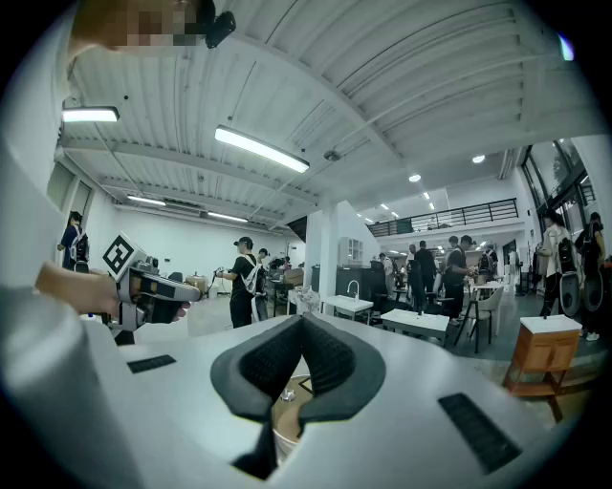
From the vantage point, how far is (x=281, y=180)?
8.968ft

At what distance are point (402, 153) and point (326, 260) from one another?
216.3 centimetres

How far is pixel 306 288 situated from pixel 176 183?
3.971 meters

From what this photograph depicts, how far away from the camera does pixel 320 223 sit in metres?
3.791

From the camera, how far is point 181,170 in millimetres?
2260

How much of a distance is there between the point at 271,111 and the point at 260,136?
421 millimetres

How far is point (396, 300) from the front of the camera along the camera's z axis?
2.149 meters

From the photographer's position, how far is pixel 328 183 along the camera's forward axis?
2706 millimetres

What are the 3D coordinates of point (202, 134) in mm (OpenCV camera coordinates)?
(-1364, -1512, 1467)

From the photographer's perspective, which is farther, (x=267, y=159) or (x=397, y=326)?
(x=267, y=159)

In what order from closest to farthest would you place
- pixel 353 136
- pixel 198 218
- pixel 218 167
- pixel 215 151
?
pixel 353 136, pixel 215 151, pixel 218 167, pixel 198 218

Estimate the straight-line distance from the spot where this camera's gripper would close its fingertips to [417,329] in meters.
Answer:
1.719

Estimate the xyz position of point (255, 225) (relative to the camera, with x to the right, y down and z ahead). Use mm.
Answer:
(-1781, -704, 5452)

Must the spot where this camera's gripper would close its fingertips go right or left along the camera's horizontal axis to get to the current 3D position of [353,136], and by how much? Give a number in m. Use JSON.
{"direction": "right", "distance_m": 0.655}

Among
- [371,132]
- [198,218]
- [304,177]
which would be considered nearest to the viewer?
[371,132]

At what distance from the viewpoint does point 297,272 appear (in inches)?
157.09

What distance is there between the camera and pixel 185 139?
1502mm

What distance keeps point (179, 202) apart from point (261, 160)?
3.435m

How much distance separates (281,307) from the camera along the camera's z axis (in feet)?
12.782

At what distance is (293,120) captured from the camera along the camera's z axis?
1378 millimetres

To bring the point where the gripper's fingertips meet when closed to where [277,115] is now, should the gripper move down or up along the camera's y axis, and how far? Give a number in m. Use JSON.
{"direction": "up", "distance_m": 1.506}

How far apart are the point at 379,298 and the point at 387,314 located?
0.493 m

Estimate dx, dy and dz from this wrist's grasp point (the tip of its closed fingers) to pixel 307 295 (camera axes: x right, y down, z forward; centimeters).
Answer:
(11.2, 89.4, 245.0)

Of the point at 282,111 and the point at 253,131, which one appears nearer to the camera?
the point at 282,111

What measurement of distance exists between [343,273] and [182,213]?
16.768 ft

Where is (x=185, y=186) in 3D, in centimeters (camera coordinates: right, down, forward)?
(-290.7, -143.2, 289.9)

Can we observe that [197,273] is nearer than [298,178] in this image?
No
